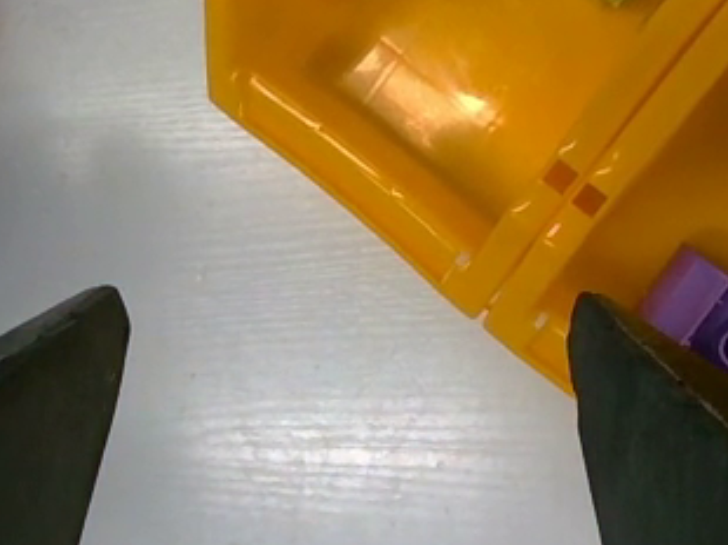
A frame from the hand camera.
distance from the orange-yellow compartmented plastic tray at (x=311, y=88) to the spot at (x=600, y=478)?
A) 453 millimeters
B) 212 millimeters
B) 212 millimeters
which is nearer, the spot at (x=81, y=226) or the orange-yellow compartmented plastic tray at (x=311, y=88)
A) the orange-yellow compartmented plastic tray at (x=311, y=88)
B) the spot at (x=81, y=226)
A) the orange-yellow compartmented plastic tray at (x=311, y=88)
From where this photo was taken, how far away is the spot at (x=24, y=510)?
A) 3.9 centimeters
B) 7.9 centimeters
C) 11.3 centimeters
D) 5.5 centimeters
C) 11.3 centimeters
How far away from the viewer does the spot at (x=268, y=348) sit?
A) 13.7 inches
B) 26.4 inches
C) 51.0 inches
A) 13.7 inches
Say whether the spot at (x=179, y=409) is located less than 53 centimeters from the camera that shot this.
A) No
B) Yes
B) Yes
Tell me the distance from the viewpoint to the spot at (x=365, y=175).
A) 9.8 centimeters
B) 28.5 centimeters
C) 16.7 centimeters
B) 28.5 centimeters
